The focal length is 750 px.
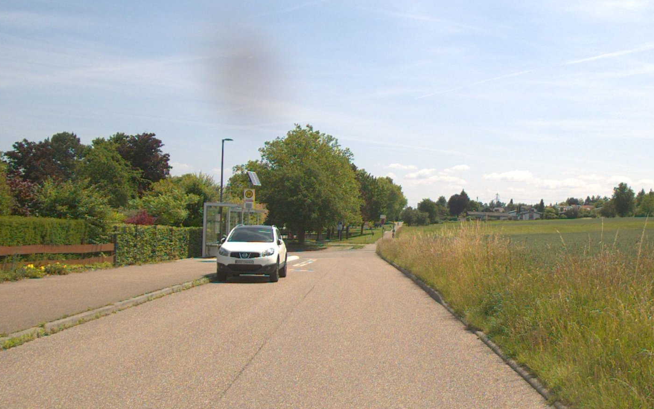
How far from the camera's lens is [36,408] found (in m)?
6.40

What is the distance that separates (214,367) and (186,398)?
5.10 ft

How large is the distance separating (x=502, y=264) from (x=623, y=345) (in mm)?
6800

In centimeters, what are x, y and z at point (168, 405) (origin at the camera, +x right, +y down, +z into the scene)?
(-137, 166, 660)

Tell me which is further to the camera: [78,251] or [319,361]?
[78,251]

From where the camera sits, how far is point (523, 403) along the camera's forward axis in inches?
256

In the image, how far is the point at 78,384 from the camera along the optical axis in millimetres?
7394

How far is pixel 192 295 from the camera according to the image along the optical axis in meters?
17.1

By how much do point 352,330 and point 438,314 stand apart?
8.95 ft

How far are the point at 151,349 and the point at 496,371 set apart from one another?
4.33 metres

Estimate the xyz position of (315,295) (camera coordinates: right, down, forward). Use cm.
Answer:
(-26, 200, 1738)

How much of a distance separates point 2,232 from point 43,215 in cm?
582

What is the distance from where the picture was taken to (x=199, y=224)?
137 ft

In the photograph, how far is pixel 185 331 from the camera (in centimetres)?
1111

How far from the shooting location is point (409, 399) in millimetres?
6854

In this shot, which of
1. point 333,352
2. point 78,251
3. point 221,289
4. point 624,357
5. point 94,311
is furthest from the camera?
point 78,251

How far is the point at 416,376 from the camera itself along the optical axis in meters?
7.72

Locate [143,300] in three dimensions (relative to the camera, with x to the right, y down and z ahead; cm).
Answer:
(-362, 180, 1508)

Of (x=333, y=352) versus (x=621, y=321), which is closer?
(x=621, y=321)

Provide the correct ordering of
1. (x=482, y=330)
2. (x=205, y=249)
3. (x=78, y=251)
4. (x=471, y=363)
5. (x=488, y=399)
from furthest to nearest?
(x=205, y=249) > (x=78, y=251) > (x=482, y=330) > (x=471, y=363) > (x=488, y=399)

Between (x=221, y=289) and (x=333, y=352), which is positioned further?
(x=221, y=289)

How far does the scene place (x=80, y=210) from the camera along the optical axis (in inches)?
900

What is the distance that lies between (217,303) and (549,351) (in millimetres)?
9071
